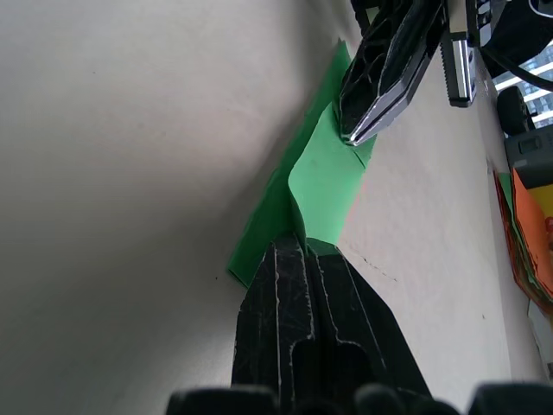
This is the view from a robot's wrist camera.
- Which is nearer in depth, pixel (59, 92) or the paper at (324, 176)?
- pixel (59, 92)
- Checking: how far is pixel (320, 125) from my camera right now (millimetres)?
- around 133 mm
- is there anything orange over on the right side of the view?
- Yes, on the right edge.
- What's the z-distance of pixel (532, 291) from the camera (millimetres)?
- around 377 mm
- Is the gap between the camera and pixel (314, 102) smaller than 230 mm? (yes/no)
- yes
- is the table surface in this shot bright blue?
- No, the surface is a pale off-white or grey.
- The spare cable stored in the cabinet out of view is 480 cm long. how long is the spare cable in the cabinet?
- 480 cm
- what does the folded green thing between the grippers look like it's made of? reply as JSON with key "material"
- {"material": "paper"}
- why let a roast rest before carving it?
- Resting lets the juices settle back into the meat so less runs out when you slice it.
